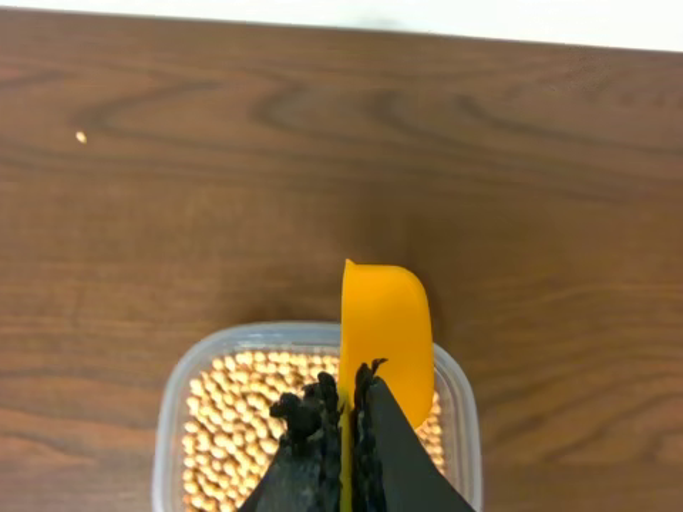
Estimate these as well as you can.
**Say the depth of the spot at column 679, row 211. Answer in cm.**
Roughly 38.0 cm.

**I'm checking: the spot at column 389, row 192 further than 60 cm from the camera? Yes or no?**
No.

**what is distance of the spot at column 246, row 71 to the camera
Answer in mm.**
Roughly 382 mm.

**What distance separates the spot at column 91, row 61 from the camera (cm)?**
Roughly 37.0 cm.

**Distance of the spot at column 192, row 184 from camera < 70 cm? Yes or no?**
Yes.

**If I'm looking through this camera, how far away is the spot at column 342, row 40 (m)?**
Roughly 0.403 m.

